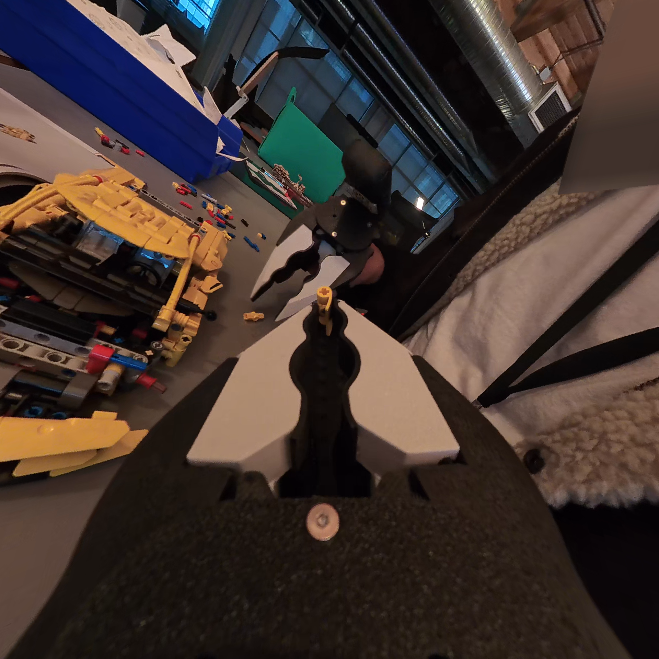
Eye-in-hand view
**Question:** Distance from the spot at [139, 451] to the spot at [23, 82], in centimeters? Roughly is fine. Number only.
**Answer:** 55

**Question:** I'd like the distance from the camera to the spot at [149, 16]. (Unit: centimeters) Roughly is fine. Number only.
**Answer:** 418

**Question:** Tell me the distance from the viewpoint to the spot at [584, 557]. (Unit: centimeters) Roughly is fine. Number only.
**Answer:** 15

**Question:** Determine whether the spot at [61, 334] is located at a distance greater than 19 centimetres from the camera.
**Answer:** no

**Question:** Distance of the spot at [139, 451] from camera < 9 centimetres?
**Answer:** yes

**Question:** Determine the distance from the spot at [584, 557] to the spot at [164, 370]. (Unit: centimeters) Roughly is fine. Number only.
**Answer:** 27

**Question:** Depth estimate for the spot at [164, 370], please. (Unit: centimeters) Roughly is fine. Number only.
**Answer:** 19

